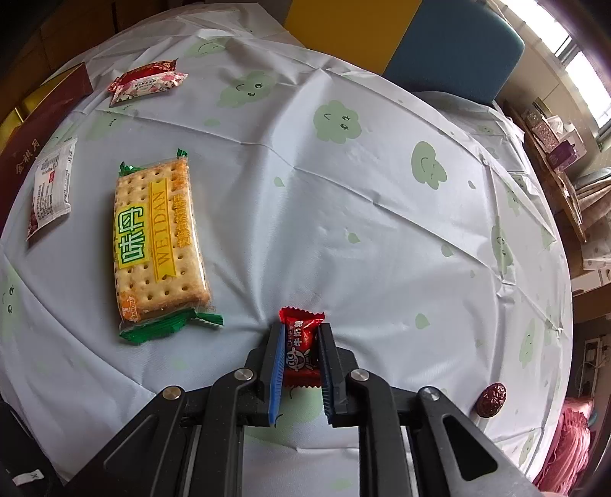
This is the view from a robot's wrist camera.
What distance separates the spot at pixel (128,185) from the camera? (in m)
About 0.105 m.
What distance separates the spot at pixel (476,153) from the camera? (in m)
About 0.227 m.
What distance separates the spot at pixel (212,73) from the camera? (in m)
About 0.169 m.
